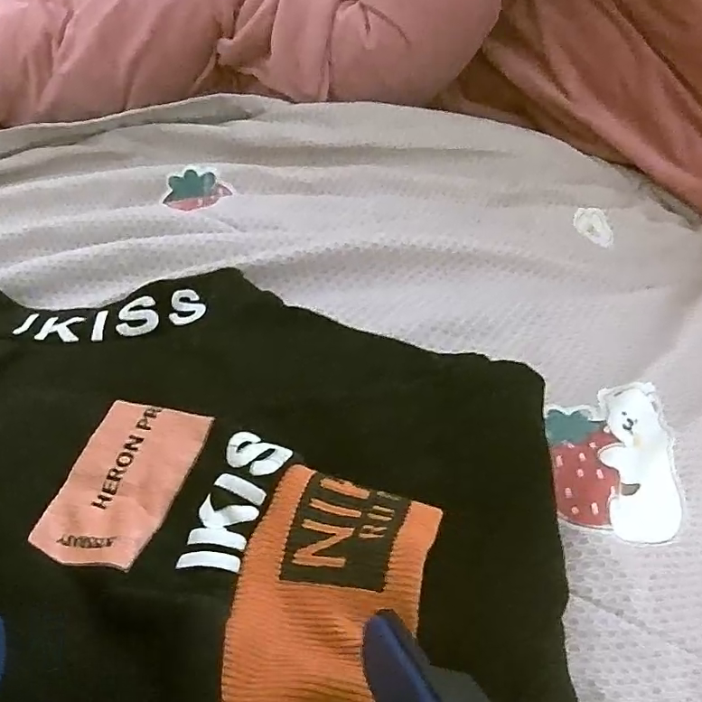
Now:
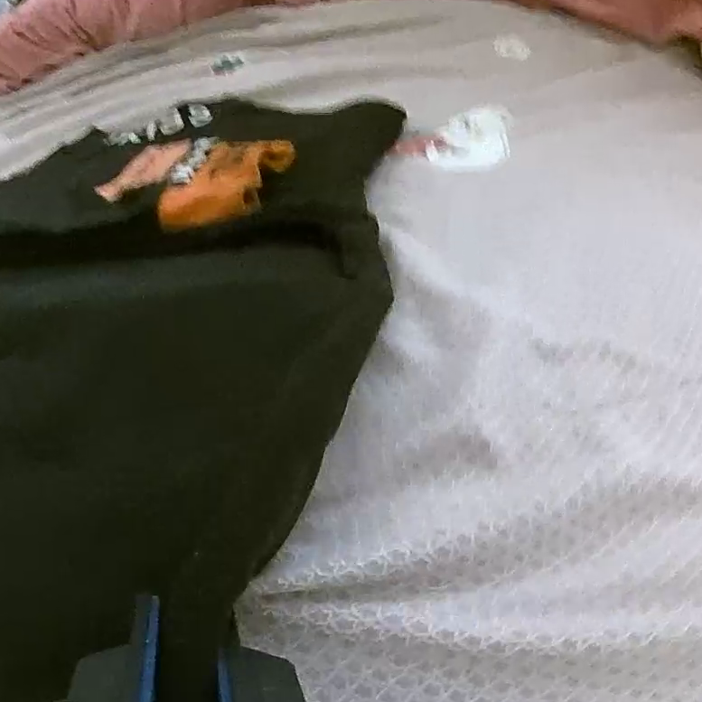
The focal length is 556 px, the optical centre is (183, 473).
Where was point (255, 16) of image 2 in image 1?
[230, 106]
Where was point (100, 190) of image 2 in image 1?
[35, 532]
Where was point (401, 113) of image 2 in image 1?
[541, 388]
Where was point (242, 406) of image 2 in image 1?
out of view
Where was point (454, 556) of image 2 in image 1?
out of view
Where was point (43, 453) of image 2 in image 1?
out of view
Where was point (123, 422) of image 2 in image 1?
out of view
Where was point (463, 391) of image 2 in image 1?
out of view
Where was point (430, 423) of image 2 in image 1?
out of view
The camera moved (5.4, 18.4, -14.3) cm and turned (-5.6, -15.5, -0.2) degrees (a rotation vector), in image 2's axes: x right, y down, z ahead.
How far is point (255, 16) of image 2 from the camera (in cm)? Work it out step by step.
Same point in image 1: (230, 106)
Lens distortion: too large to triangulate
Depth by eye ≈ 46.8 cm
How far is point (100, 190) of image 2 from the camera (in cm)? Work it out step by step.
Same point in image 1: (35, 532)
Lens distortion: too large to triangulate
Depth by eye ≈ 32.3 cm
